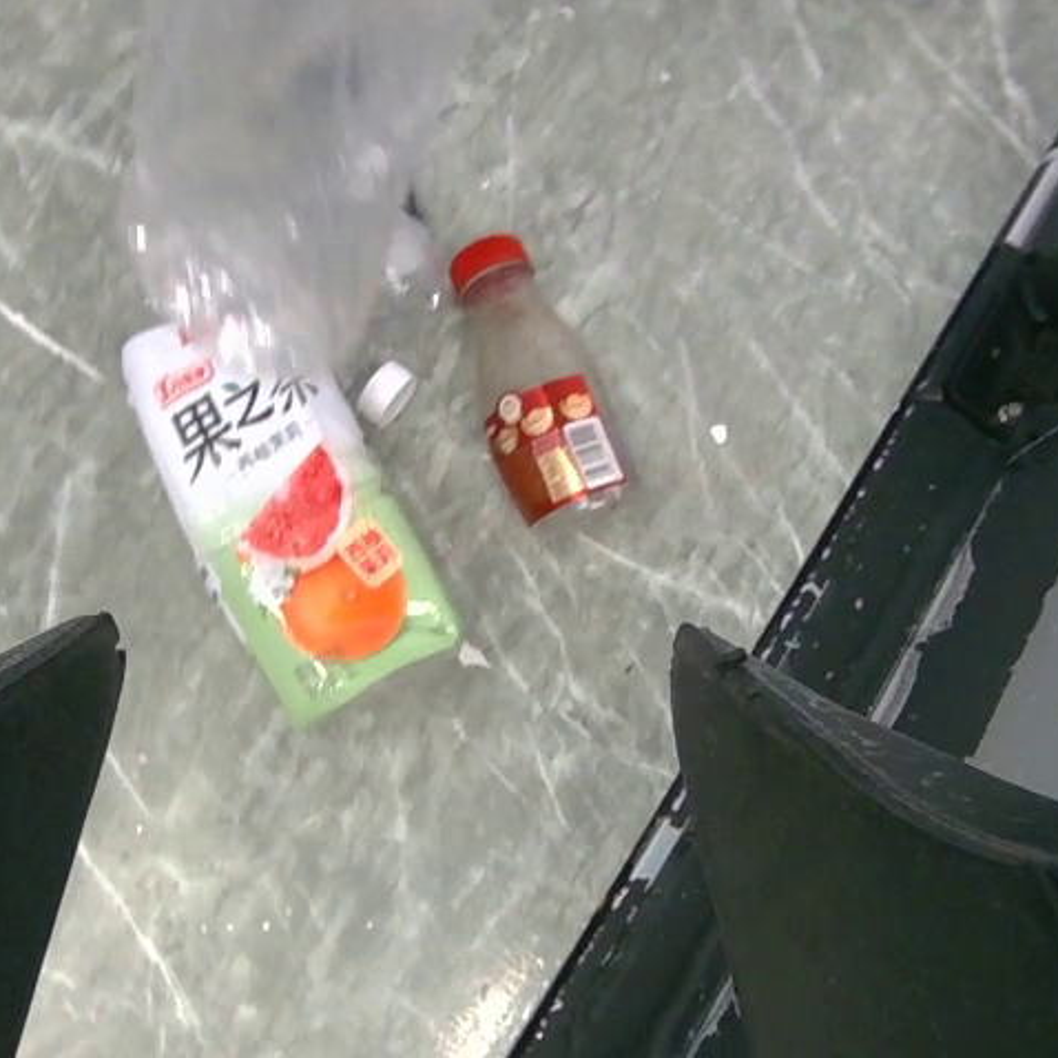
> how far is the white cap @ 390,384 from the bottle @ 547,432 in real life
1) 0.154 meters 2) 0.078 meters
2) 0.078 meters
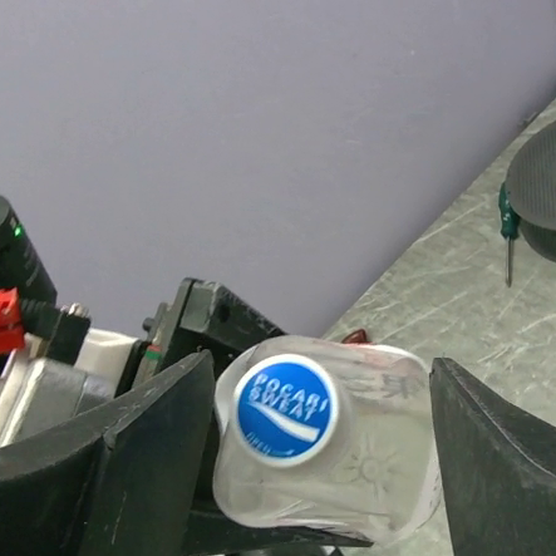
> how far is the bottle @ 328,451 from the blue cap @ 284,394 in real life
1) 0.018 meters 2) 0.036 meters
1) 0.018 meters
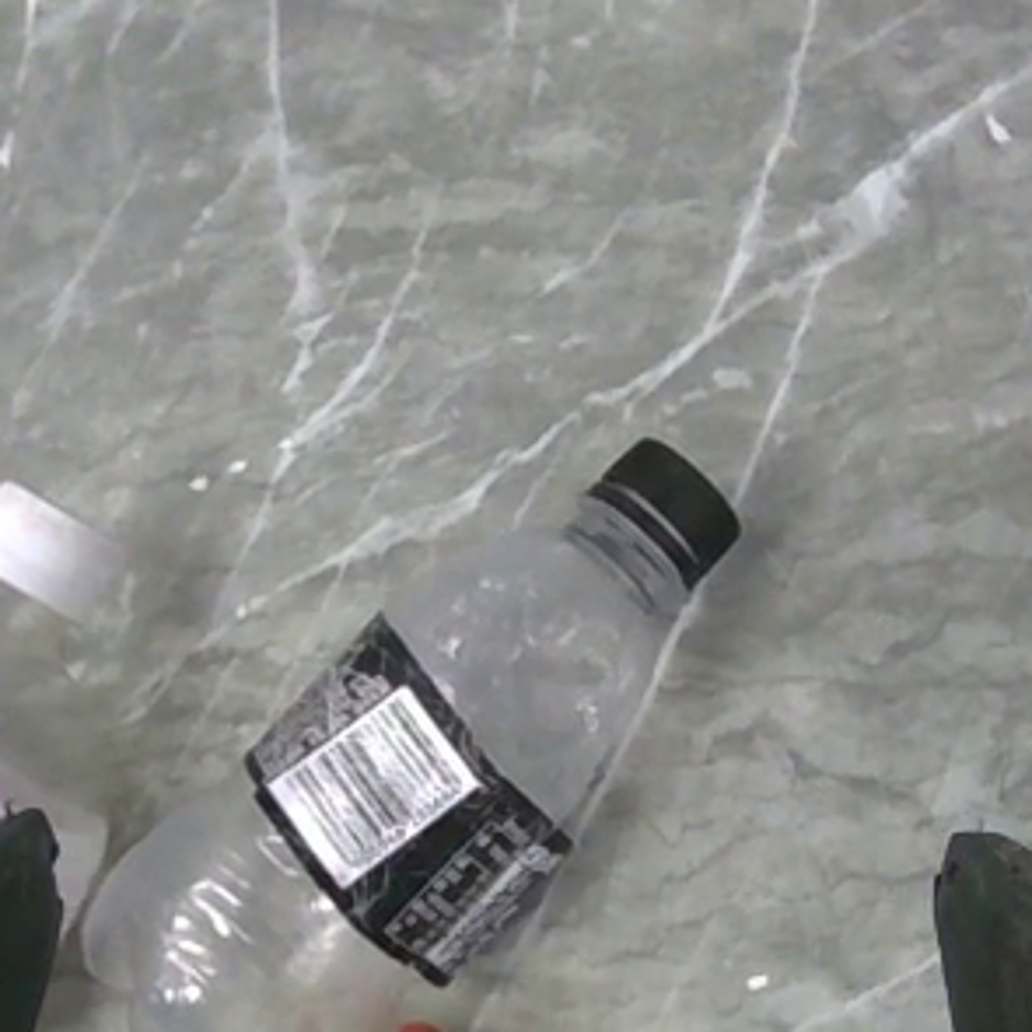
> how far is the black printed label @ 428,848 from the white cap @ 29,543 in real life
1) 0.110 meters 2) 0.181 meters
1) 0.110 meters
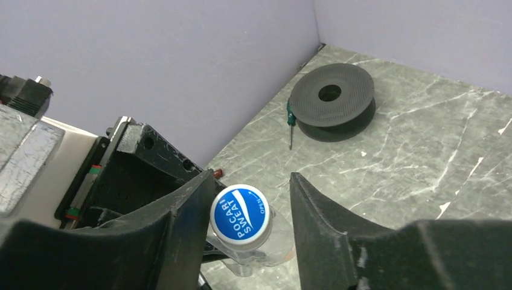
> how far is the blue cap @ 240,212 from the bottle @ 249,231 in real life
0.010 meters
